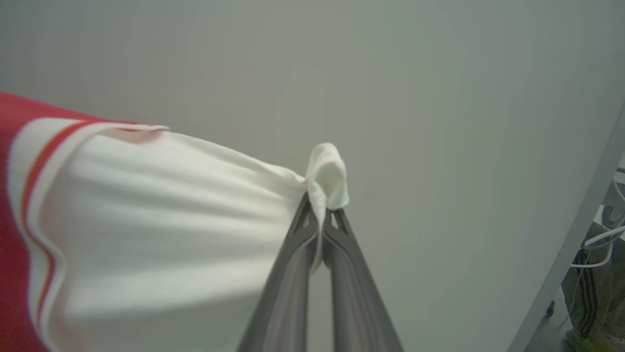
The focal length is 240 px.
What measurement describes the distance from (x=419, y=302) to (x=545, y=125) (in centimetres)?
29.5

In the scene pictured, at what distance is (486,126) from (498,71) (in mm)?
74

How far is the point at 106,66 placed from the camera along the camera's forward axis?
27.7cm

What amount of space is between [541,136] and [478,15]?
0.184 m

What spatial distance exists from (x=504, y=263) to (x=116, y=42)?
0.556 m

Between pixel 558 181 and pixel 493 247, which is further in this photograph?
pixel 558 181

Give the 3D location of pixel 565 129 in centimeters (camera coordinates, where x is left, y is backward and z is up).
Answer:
(-36.0, -32.5, 6.5)

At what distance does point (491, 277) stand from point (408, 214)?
0.494 feet

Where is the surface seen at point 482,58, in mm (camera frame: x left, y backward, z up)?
(-222, -303, 152)

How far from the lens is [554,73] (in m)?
0.316

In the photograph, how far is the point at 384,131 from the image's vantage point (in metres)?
0.304

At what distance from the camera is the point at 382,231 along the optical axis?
0.274 meters

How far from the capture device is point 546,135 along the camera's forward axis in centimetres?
32.0

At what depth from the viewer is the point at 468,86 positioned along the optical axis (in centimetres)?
30.6

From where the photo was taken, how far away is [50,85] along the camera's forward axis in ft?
0.937

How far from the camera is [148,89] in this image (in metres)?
0.281

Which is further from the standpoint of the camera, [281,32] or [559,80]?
[559,80]

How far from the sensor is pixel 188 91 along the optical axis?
286 mm

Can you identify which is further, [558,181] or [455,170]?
[558,181]

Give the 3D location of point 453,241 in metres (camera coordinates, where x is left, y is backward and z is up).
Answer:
(-0.164, -0.275, -0.076)

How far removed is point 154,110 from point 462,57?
0.389 meters
